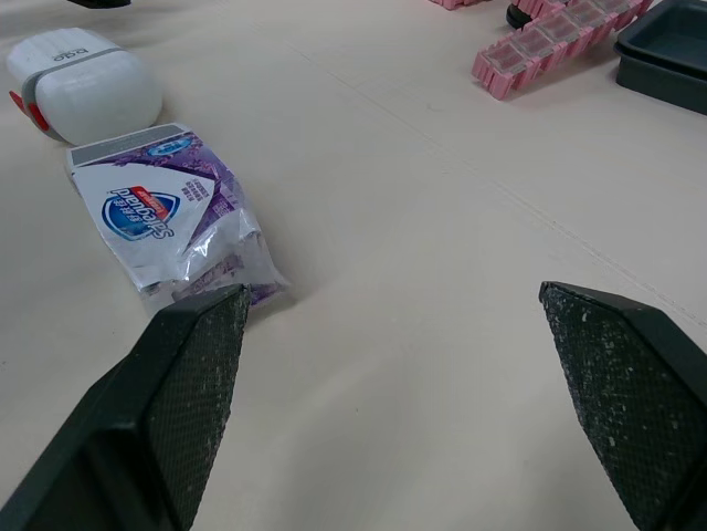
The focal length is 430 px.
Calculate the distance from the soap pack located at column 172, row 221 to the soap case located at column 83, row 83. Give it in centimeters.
12 centimeters
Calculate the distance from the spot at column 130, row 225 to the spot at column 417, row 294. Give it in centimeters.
12 centimeters
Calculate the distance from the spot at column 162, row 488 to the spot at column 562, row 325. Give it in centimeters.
8 centimeters
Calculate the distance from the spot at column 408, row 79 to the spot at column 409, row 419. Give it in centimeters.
25 centimeters
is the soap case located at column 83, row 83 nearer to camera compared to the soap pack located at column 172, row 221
No
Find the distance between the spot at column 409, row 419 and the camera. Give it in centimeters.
14 centimeters
